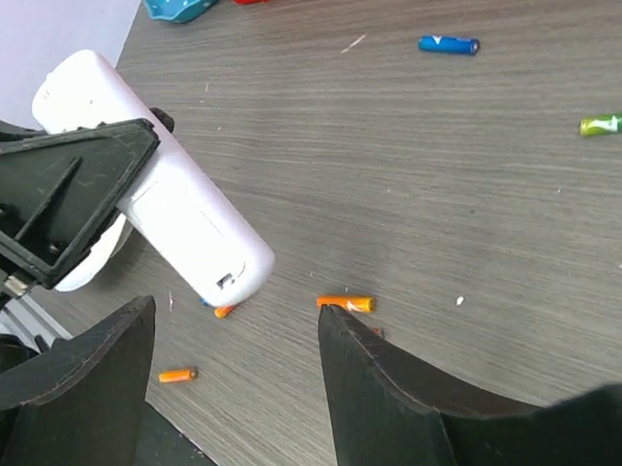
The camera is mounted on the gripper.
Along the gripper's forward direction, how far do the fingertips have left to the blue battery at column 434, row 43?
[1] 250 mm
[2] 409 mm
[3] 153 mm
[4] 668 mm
1
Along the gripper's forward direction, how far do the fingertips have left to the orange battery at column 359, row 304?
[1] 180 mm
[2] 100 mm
2
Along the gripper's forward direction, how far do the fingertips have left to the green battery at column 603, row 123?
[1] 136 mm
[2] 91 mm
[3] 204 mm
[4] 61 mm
1
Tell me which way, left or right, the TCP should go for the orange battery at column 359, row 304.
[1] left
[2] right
2
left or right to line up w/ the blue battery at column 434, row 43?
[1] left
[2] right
2
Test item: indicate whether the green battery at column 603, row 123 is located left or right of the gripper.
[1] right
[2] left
1
